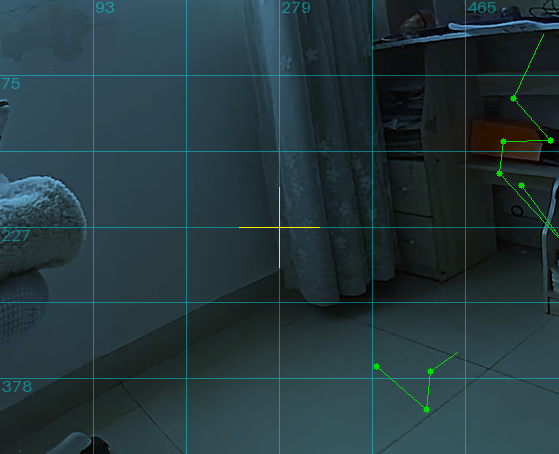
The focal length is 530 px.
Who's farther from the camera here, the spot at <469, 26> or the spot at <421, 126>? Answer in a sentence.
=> The spot at <421, 126> is the farther one.
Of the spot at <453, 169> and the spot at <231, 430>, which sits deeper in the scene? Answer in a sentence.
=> The spot at <453, 169> is further away.
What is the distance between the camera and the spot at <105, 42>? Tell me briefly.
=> About 1.31 meters from the camera.
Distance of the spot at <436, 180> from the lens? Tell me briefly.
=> About 1.46 meters.
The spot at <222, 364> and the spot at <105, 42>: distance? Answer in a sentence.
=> It comes to 0.91 meters.
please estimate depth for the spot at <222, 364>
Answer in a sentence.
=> The camera is 1.35 meters from the spot at <222, 364>.
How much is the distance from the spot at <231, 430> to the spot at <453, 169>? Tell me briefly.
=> Around 0.96 meters.
